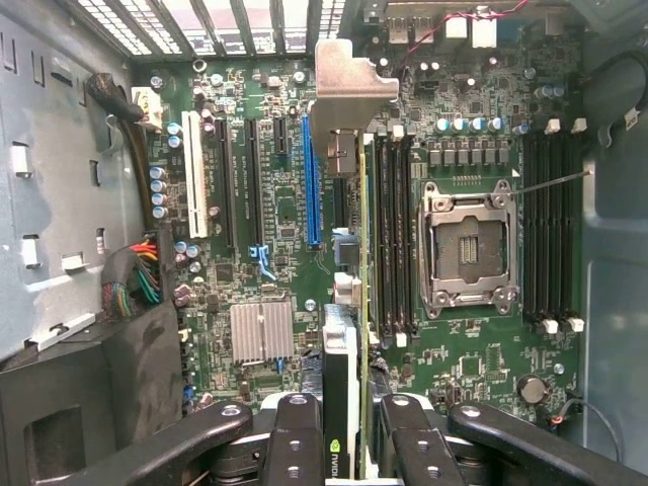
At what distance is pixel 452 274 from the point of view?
0.983ft

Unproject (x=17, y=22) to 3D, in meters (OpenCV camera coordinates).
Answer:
(-0.129, -0.095, 0.167)

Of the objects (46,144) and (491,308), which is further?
(491,308)

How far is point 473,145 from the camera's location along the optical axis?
29.4cm

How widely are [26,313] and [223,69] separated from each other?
0.657 ft

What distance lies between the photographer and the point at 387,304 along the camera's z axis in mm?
297

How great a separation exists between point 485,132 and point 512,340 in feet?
0.53

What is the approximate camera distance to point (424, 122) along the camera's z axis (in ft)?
0.96

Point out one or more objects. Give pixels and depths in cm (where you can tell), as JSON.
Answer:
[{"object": "green motherboard", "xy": [476, 365], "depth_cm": 31.1}, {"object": "empty CPU socket", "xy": [462, 244], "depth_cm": 29.9}, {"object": "gpu", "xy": [343, 353]}]

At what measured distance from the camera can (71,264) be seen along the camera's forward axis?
0.20 m

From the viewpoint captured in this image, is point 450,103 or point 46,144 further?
point 450,103

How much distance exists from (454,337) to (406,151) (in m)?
0.15

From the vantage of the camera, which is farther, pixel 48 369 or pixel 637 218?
pixel 637 218

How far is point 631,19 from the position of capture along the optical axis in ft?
0.75

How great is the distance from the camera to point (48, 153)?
0.598ft

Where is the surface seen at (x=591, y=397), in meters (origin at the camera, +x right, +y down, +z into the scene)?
(0.210, 0.117, 0.307)

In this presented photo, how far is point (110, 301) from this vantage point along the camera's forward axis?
219mm

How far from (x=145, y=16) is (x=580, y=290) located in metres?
0.35
